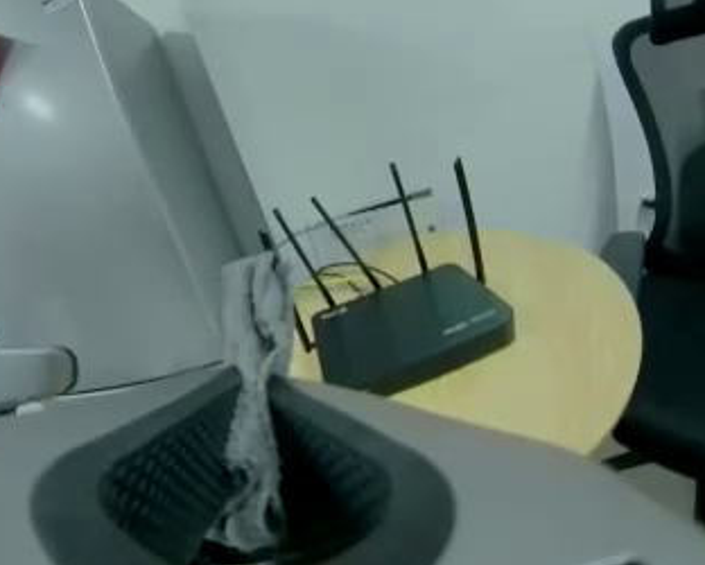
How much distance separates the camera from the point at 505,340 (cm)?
45.3 cm.

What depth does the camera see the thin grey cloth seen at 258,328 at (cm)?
11.4 cm.

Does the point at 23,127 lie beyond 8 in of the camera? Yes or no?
Yes.

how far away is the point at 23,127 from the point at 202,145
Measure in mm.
584 mm.

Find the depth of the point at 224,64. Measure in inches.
25.4 in.

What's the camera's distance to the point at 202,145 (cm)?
91.6 cm.

